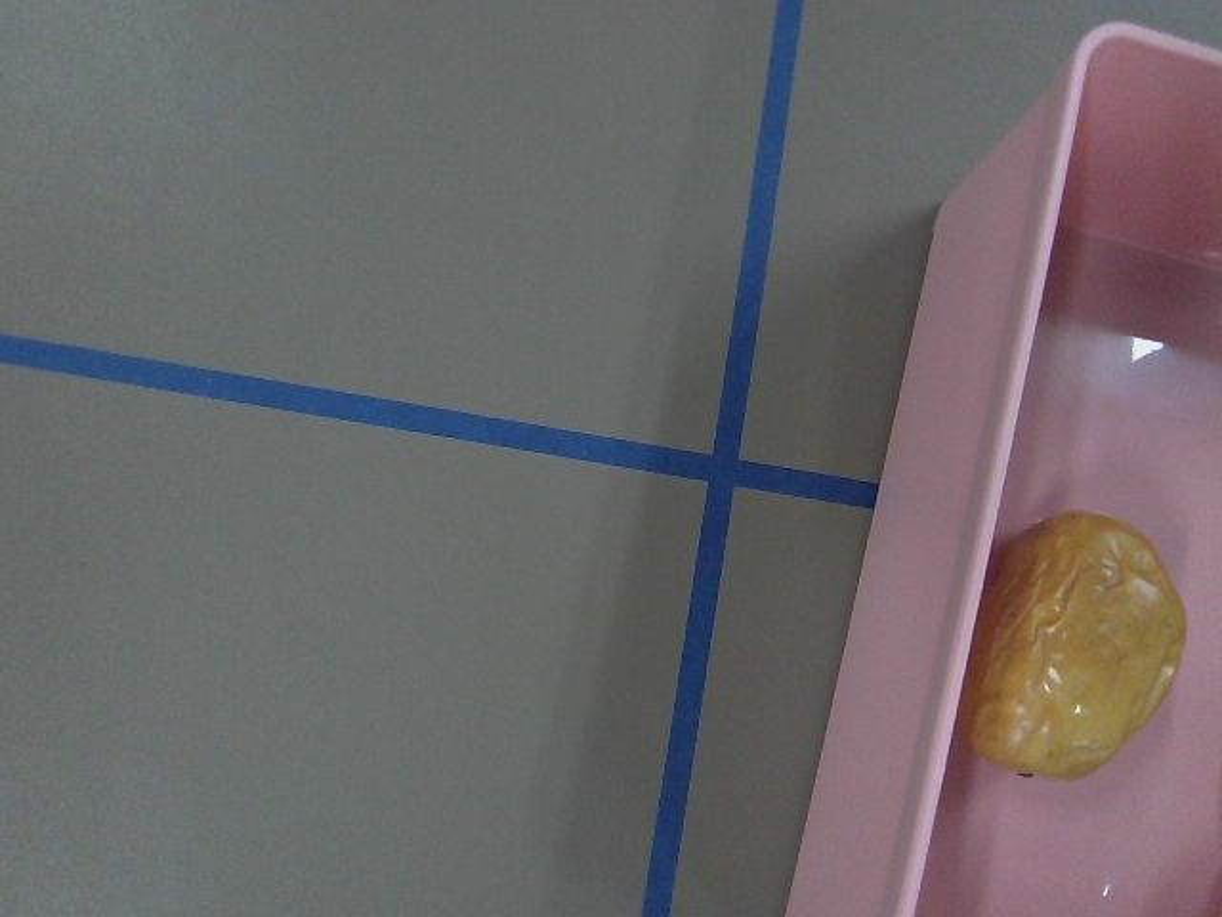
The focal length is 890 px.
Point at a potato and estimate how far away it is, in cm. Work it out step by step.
Location: (1070, 640)
Edges: (1045, 776), (1110, 518)
Apparent size = √((1110 - 1045)² + (776 - 518)²) = 266 px
Physical size ≈ 9.1 cm
Depth = focal length × physical size / apparent size = 890 × 9.1 / 266 = 30.4 cm
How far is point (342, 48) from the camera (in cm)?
32.4
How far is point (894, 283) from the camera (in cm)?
33.7
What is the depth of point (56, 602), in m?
0.305
